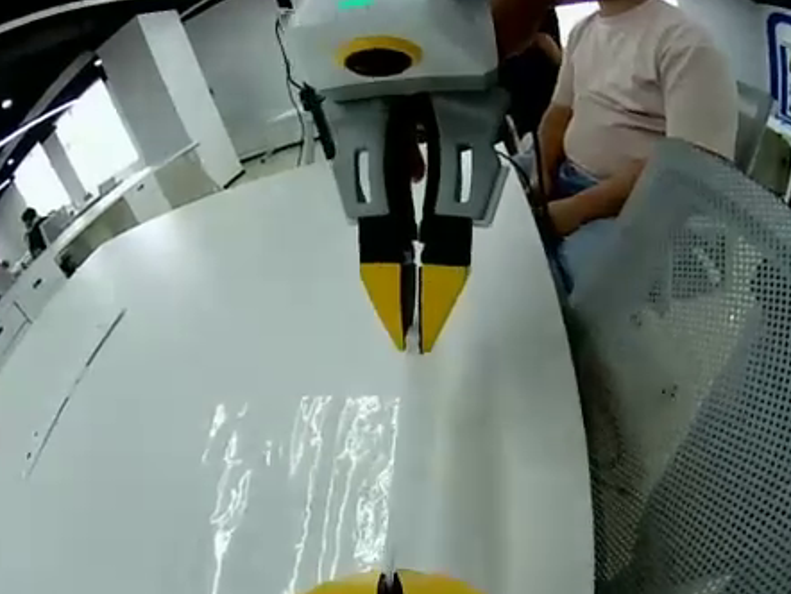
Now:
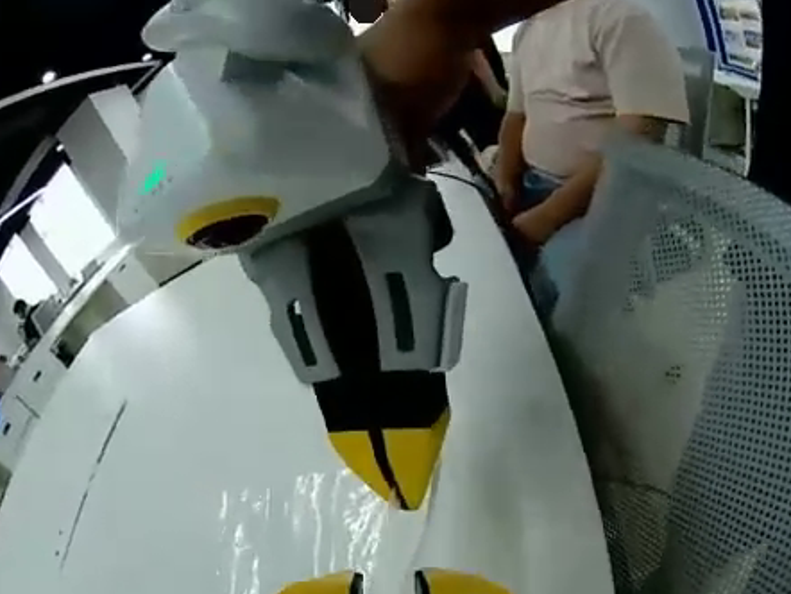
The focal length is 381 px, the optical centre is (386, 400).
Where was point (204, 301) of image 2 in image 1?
[217, 227]
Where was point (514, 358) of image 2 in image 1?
[528, 325]
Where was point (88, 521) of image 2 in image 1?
[66, 426]
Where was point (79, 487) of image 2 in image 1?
[63, 391]
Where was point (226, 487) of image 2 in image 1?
[221, 400]
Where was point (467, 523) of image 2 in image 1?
[459, 473]
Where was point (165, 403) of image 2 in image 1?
[165, 316]
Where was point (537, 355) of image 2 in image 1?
[551, 327]
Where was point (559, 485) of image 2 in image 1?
[554, 453]
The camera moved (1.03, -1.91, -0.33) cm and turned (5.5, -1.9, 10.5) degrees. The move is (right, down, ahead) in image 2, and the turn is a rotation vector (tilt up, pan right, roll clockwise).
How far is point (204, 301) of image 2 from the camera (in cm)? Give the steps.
Match in image 1: (217, 227)
Lens distortion: too large to triangulate
Estimated depth ~ 63.8 cm
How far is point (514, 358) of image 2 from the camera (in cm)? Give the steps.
Match in image 1: (528, 325)
Lens distortion: too large to triangulate
Estimated depth ~ 28.0 cm
